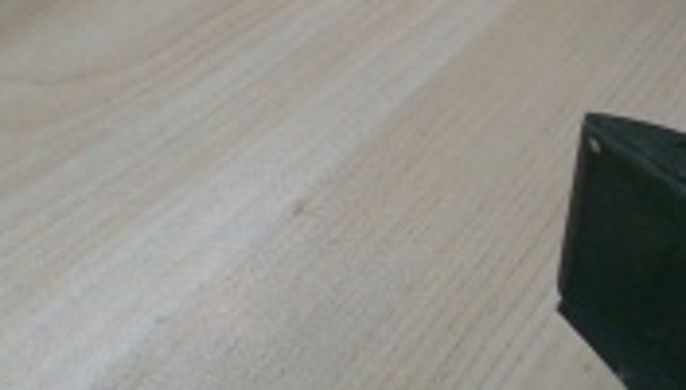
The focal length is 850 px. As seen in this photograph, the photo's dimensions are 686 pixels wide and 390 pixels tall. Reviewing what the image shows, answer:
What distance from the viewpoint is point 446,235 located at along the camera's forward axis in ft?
0.59

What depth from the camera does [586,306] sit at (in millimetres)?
99

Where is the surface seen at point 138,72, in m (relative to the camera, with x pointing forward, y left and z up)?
(0.185, 0.046, 0.027)

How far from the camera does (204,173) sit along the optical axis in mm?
172

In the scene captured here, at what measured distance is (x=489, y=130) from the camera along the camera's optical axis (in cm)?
20.1

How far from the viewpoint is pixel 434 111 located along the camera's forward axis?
0.657 ft

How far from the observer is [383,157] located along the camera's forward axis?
187 millimetres

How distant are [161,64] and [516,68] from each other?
87mm

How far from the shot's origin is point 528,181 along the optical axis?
194 mm

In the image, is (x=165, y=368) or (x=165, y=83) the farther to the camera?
(x=165, y=83)

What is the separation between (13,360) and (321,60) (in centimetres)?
10.1

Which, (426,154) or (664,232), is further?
(426,154)

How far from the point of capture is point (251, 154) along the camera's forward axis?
17.9 centimetres

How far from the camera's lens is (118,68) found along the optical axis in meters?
0.18

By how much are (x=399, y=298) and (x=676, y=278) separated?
83 mm

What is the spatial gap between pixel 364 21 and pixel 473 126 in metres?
0.04

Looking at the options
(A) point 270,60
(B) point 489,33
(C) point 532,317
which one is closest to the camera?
(C) point 532,317

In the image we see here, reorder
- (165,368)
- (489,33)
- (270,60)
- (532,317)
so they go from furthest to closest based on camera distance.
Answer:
(489,33)
(270,60)
(532,317)
(165,368)

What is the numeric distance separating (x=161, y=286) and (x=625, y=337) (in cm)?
8.5

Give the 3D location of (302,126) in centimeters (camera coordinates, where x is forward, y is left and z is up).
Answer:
(18.7, 0.9, 1.5)

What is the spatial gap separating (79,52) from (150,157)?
0.112 feet

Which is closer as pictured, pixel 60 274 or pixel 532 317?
pixel 60 274

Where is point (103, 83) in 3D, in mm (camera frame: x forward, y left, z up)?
(180, 53, 24)
